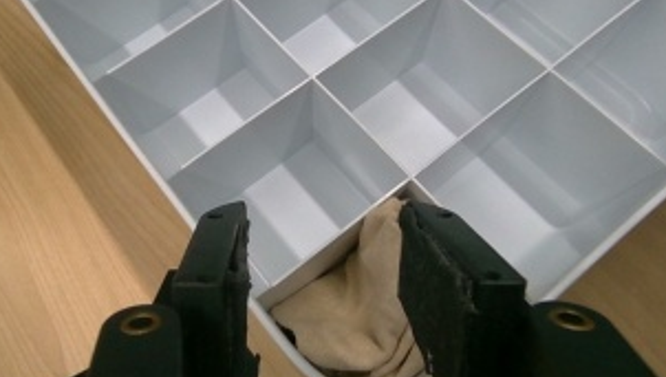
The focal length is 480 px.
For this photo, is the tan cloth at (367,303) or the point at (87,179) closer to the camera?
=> the tan cloth at (367,303)
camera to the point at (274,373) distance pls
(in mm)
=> 217 mm
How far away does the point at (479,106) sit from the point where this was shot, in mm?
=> 264 mm
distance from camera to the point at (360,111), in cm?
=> 26.6 cm
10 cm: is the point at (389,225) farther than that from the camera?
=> yes
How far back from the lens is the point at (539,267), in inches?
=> 9.1 in
